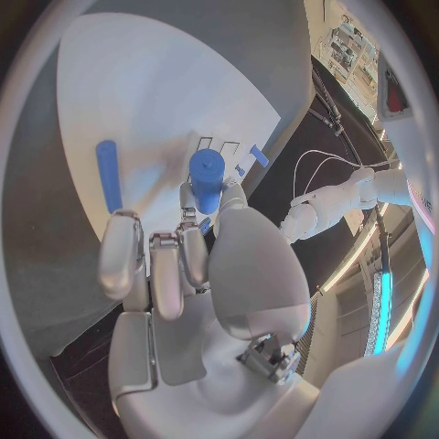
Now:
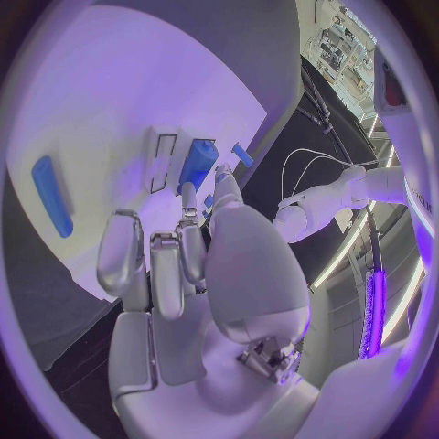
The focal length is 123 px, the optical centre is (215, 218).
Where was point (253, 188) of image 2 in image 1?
[267, 187]
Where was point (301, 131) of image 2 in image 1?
[313, 132]
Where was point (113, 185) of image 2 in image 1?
[159, 173]
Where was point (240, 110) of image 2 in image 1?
[259, 116]
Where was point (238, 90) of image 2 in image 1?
[257, 100]
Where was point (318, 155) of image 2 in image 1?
[329, 156]
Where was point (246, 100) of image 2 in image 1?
[263, 107]
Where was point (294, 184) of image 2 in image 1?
[305, 183]
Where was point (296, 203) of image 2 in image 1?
[307, 202]
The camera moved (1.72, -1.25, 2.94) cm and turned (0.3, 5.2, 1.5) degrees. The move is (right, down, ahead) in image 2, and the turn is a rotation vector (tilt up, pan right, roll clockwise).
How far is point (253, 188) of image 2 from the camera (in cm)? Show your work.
In image 1: (267, 187)
Lens distortion: too large to triangulate
Depth by eye ≈ 73.6 cm
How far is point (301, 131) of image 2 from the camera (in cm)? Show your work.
In image 1: (313, 132)
Lens distortion: too large to triangulate
Depth by eye ≈ 51.0 cm
